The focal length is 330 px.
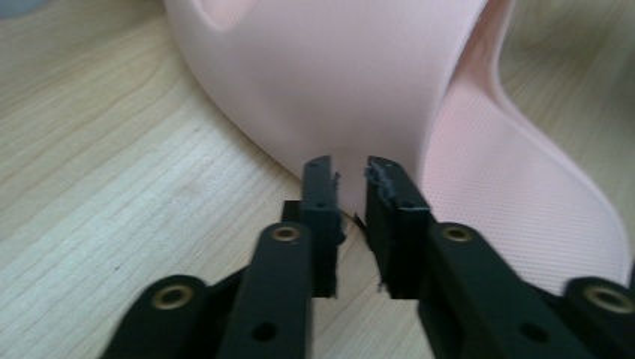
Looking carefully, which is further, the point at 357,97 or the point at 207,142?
the point at 207,142

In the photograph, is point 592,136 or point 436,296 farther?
point 592,136

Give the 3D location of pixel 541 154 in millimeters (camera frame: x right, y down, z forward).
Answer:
(108, -12, 156)

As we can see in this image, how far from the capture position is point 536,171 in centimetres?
15.2

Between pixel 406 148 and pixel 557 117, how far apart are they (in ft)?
0.57

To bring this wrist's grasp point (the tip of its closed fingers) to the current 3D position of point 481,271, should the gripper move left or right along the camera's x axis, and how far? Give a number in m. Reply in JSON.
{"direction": "right", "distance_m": 0.020}

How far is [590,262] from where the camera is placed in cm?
14.2

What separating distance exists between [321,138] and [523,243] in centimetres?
9.7

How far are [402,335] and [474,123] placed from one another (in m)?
0.10

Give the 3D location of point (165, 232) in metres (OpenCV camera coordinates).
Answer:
(-0.062, 0.021, 0.131)

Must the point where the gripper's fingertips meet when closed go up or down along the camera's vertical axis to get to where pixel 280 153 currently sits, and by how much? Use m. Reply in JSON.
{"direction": "up", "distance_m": 0.019}

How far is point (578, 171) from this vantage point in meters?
0.16

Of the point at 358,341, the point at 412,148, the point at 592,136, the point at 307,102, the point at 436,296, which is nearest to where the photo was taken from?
the point at 436,296

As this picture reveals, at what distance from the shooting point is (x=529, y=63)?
0.21 m

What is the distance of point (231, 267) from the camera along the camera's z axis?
13.4 centimetres

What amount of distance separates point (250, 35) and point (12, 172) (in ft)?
0.35

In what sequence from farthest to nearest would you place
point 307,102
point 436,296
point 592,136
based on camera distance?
point 592,136 → point 307,102 → point 436,296

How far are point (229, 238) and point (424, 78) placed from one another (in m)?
0.10

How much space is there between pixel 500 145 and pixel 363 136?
0.276 feet

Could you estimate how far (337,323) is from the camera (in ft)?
0.45

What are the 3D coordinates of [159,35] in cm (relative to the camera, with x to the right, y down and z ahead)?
(-7.6, -7.0, 15.6)

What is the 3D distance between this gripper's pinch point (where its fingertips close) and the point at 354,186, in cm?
0.7

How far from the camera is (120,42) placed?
0.15m

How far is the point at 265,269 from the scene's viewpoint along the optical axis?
0.06m

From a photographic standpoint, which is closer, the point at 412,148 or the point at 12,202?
the point at 412,148

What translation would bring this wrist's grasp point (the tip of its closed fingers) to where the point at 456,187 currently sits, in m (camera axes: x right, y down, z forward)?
(0.050, -0.004, 0.025)

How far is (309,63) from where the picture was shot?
0.365 ft
